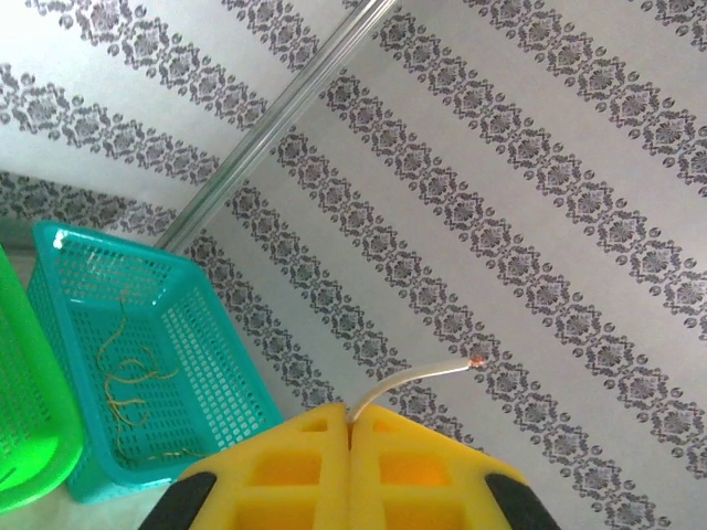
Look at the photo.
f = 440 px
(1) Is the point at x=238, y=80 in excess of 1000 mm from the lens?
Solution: No.
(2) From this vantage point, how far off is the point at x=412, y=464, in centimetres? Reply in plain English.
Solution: From the viewpoint of this photo, the point at x=412, y=464 is 7 cm away.
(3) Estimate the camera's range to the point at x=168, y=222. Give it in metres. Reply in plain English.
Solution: The estimated depth of the point at x=168, y=222 from the camera is 0.84 m.
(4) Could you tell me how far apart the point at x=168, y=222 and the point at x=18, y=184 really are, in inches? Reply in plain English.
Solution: Straight-line distance, the point at x=168, y=222 to the point at x=18, y=184: 11 in.
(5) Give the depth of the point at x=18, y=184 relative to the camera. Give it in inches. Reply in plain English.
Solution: Measured from the camera, the point at x=18, y=184 is 22 in away.
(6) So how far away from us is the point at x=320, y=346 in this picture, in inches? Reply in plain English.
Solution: The distance from the camera to the point at x=320, y=346 is 30 in.
